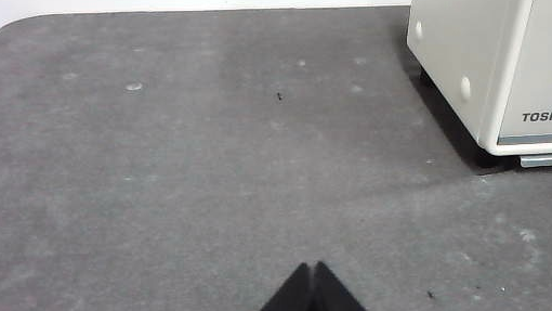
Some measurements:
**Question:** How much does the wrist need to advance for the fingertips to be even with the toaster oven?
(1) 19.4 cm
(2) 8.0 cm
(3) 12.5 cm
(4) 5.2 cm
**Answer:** (1) 19.4 cm

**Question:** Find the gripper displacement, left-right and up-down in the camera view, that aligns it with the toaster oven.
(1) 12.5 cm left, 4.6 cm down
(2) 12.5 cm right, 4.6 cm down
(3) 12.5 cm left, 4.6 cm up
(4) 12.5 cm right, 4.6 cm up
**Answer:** (4) 12.5 cm right, 4.6 cm up

